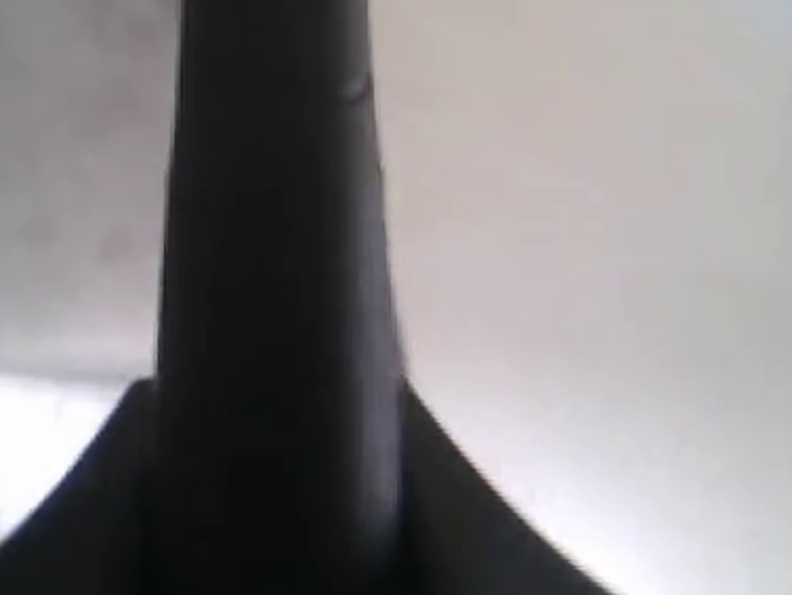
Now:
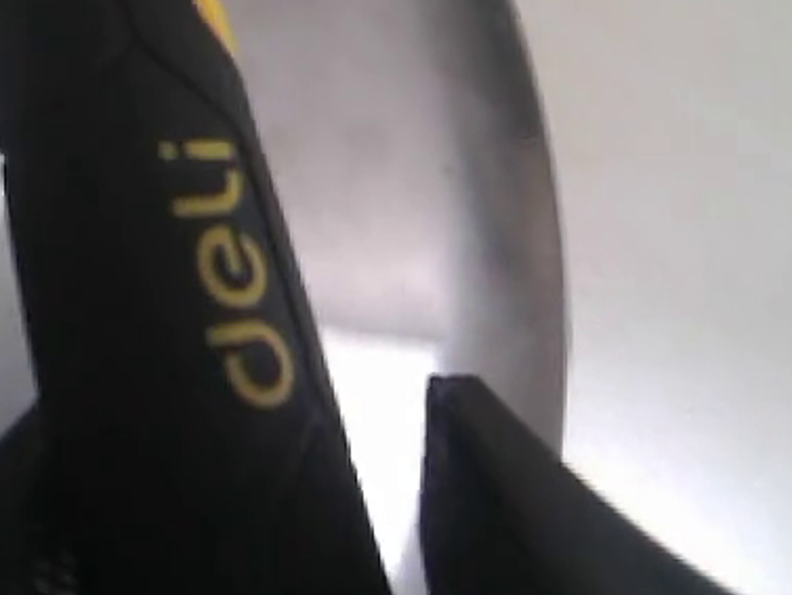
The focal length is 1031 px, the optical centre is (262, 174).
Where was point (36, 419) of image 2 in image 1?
on the gripper
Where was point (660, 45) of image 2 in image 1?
[458, 103]
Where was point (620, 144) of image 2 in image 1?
[431, 196]
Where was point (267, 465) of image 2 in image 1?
moved
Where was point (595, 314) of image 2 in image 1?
[423, 355]
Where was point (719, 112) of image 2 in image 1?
[519, 157]
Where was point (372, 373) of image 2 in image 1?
hidden
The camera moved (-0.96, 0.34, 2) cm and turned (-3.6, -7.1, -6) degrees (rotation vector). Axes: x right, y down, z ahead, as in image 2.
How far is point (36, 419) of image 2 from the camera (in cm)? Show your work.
In image 1: it moves with the camera, so can't triangulate
Depth by eye ~ 10.1 cm
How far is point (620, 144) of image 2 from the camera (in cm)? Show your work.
In image 1: (431, 196)
Lens distortion: small
Corrected for the turn = (431, 196) rotated by (3.6, 7.1, 6) degrees = (566, 156)
Disparity in x = 566 - 620 = -54 px
Pixels from centre = 566 - 262 = 304 px
Depth = (focal length * move right - pixels from centre * move ahead) / disparity = (1031 * (-0.96) - 304 * 2) / (-54) = (-989.76 - 608) / (-54) = -1597.76 / (-54) = 29.6 cm
